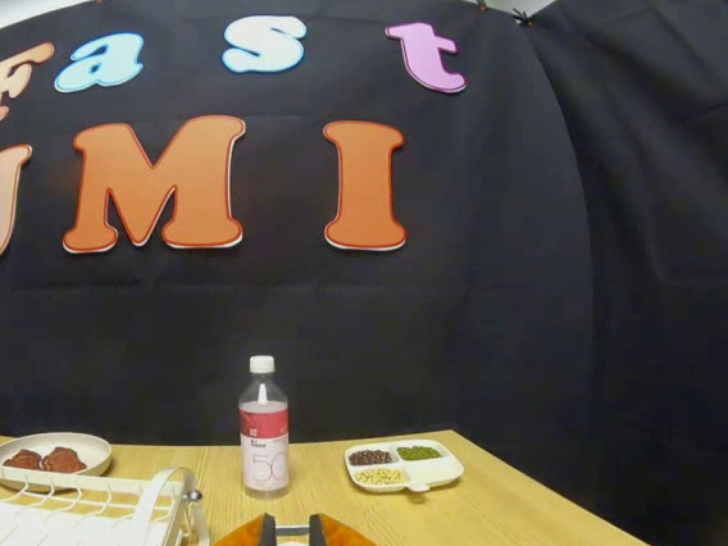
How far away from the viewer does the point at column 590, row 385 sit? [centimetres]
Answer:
81.6 cm.
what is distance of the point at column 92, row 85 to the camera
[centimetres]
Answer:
70.1 cm.
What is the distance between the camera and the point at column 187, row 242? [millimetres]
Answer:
707 mm.
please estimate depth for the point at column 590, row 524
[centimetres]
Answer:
31.7 cm.
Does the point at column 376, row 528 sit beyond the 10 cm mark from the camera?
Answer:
Yes.
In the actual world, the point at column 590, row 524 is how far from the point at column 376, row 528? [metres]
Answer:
0.237 m.
